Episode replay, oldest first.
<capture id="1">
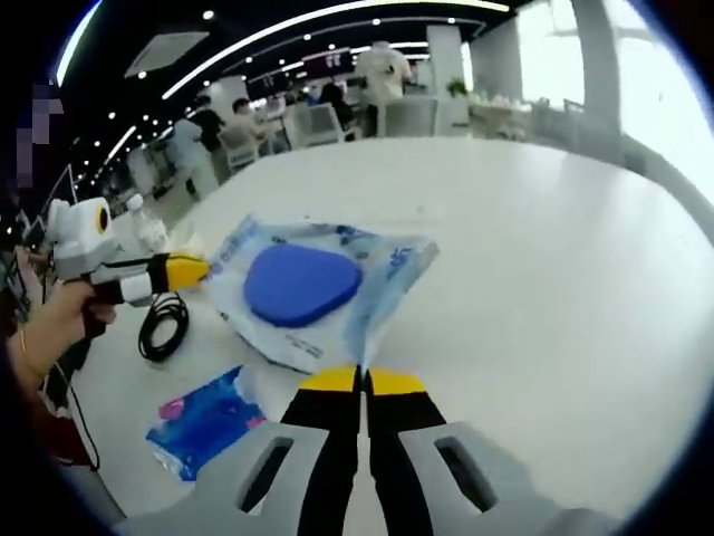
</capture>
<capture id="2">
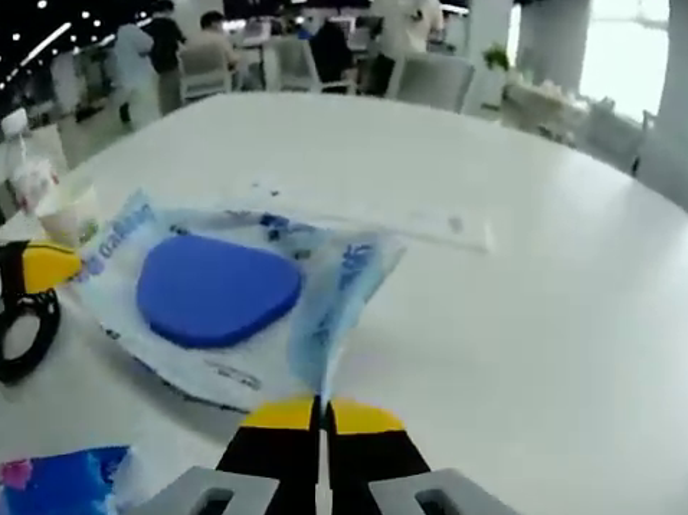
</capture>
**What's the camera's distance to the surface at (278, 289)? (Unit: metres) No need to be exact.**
0.16 m

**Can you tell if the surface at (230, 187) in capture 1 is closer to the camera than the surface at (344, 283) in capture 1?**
no

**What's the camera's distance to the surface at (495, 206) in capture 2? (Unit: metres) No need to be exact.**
0.34 m

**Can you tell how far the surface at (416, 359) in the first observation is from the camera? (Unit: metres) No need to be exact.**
0.19 m

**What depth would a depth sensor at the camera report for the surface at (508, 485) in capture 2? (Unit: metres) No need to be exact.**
0.12 m

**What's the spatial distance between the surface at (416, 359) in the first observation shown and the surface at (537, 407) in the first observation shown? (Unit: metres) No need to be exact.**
0.12 m

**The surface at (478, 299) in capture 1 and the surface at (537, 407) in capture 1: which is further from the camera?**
the surface at (478, 299) in capture 1

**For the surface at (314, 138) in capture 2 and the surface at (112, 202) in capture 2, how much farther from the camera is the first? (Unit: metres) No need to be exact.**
0.15 m

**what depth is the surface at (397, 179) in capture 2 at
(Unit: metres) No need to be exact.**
0.37 m

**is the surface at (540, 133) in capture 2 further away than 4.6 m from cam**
no

